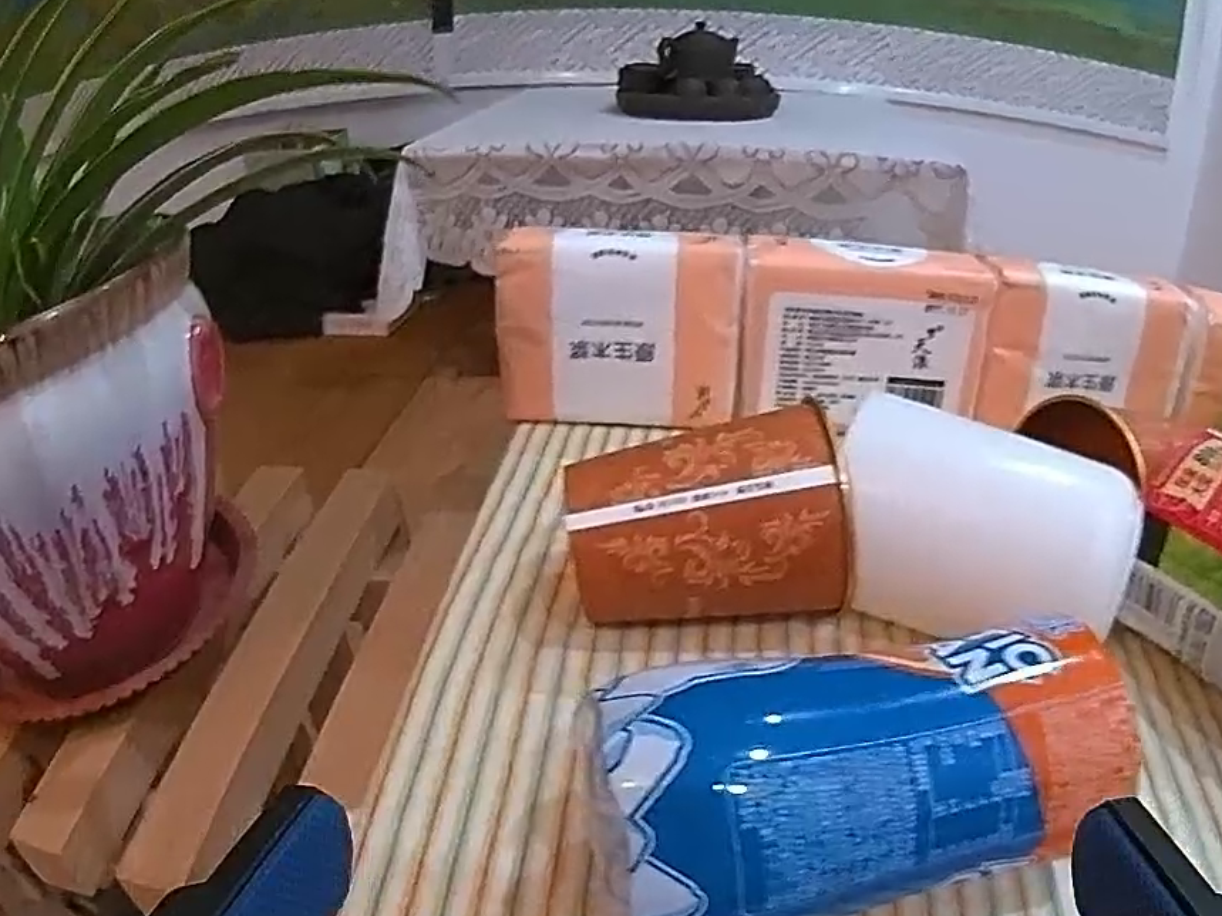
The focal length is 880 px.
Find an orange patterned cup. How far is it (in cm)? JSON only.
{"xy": [727, 519], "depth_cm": 26.6}
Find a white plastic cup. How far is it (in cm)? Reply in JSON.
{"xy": [973, 525], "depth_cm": 25.7}
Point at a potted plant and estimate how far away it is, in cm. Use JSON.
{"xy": [16, 371], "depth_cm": 18.9}
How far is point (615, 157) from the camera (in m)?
1.002
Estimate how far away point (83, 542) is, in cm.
22.6
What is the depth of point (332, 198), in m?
1.223
